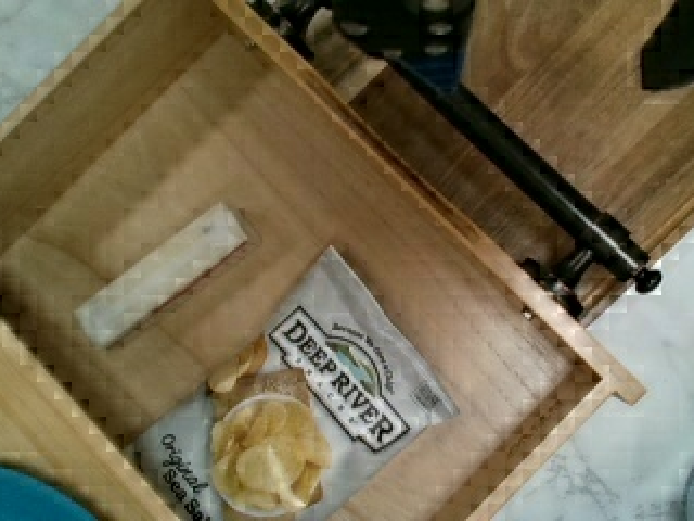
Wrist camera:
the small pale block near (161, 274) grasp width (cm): 3
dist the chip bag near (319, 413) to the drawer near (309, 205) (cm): 14
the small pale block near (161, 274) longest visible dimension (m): 0.12
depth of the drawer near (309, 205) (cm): 45
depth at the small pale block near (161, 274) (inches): 17
